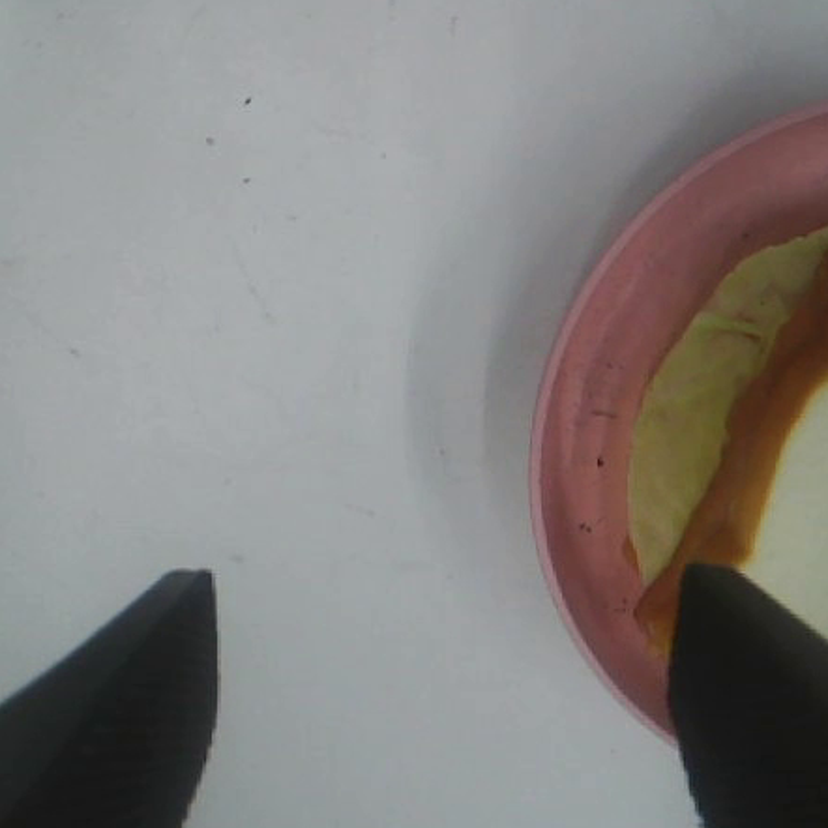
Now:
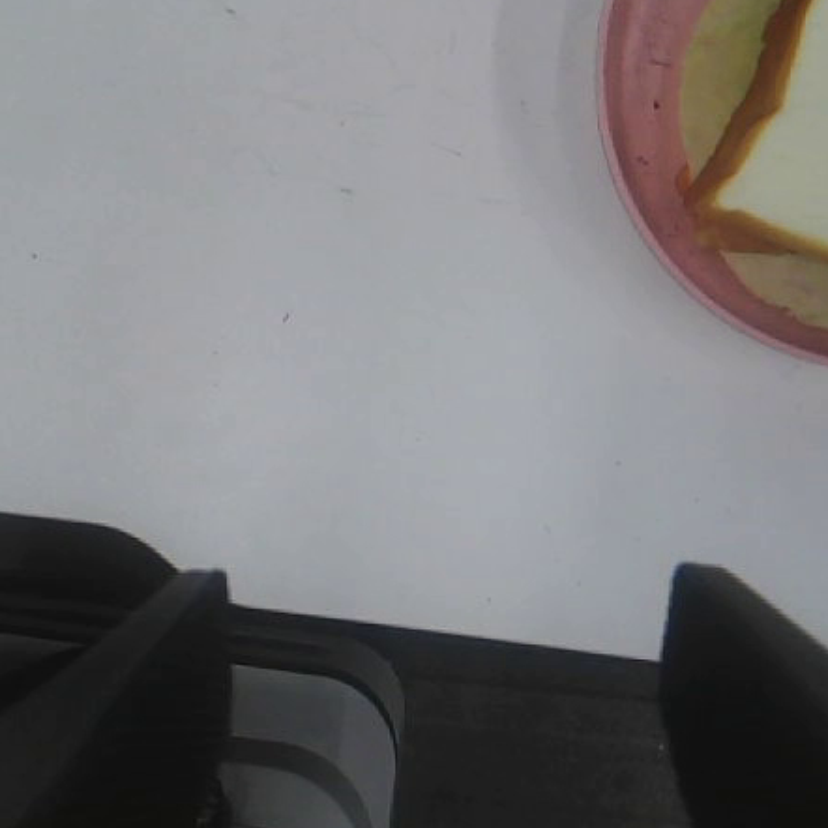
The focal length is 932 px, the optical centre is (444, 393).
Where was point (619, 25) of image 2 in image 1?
[557, 391]
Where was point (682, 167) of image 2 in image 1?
[629, 543]
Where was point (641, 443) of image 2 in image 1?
[584, 819]
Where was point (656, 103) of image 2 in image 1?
[600, 460]
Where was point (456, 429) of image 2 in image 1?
[379, 817]
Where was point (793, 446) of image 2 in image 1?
hidden
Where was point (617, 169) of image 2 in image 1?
[557, 570]
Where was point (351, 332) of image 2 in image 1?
[252, 719]
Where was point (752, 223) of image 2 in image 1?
hidden
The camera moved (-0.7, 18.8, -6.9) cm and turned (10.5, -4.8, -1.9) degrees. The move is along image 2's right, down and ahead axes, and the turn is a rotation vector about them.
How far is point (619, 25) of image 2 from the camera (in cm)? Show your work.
In image 1: (557, 391)
Lens distortion: small
Without the rotation = (557, 391) rotated by (-10.5, 4.8, 1.9) degrees = (637, 570)
Shift in y = 570 − 25 = 545 px
Pixels from centre = 570 − 393 = 177 px
Depth = (focal length × move down − pixels from centre × move ahead) ÷ shift = (932 × 18.8 − 177 × (-6.9)) ÷ 545 = (17521.6 − (-1221.3)) ÷ 545 = 18742.9 ÷ 545 = 34.4 cm
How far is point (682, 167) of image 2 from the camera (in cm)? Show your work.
In image 1: (629, 543)
Lens distortion: small
Without the rotation = (629, 543) rotated by (-10.5, 4.8, 1.9) degrees = (715, 739)
Shift in y = 739 − 167 = 572 px
Pixels from centre = 739 − 393 = 346 px
Depth = (focal length × move down − pixels from centre × move ahead) ÷ shift = (932 × 18.8 − 346 × (-6.9)) ÷ 572 = (17521.6 − (-2387.4)) ÷ 572 = 19909 ÷ 572 = 34.8 cm
